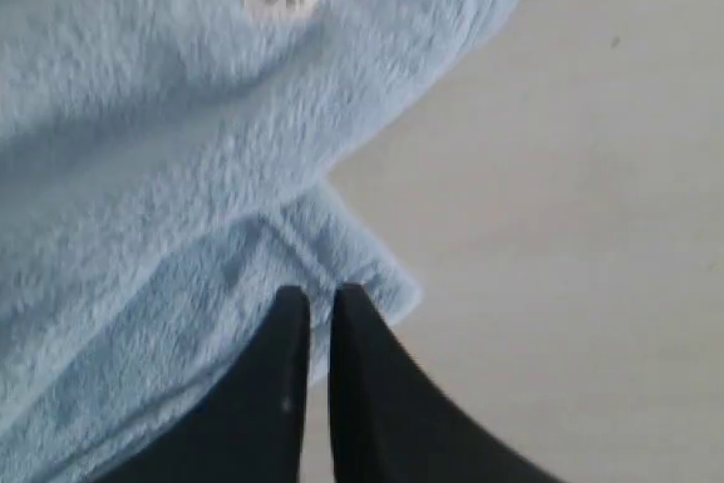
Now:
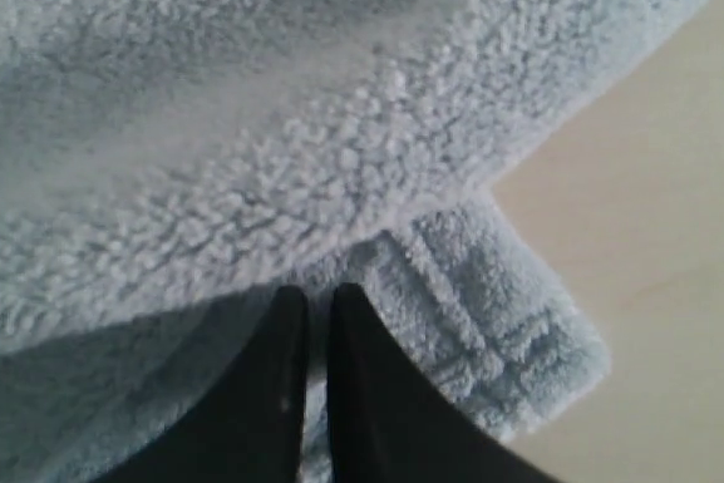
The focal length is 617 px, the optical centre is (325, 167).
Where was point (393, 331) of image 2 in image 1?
[280, 280]
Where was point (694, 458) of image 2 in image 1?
[504, 361]
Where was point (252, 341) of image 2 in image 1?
on the gripper
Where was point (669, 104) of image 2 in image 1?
[468, 121]
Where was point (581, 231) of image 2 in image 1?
[413, 209]
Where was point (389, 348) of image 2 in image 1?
on the gripper
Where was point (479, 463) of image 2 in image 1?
on the gripper
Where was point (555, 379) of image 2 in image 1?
[389, 306]
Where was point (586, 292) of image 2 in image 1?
[420, 250]
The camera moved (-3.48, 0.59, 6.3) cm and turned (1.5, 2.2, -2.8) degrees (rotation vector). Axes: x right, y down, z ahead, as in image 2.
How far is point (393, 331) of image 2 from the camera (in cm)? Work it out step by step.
Match in image 1: (280, 280)
Lens distortion: small
With the camera's turn undone = (280, 280) rotated by (-1.5, -2.2, 2.8) degrees = (250, 294)
Parallax in x = 250 - 393 = -143 px
Pixels from centre = 250 - 325 = -75 px
Depth = (focal length * move right - pixels from centre * move ahead) / parallax = (617 * (-3.48) - (-75) * 6.3) / (-143) = (-2147.16 - (-472.5)) / (-143) = -1674.66 / (-143) = 11.7 cm
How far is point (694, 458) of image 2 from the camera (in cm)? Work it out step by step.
Match in image 1: (504, 361)
Lens distortion: small
With the camera's turn undone = (504, 361) rotated by (-1.5, -2.2, 2.8) degrees = (470, 385)
Parallax in x = 470 - 694 = -224 px
Pixels from centre = 470 - 325 = 145 px
Depth = (focal length * move right - pixels from centre * move ahead) / parallax = (617 * (-3.48) - 145 * 6.3) / (-224) = (-2147.16 - 913.5) / (-224) = -3060.66 / (-224) = 13.7 cm
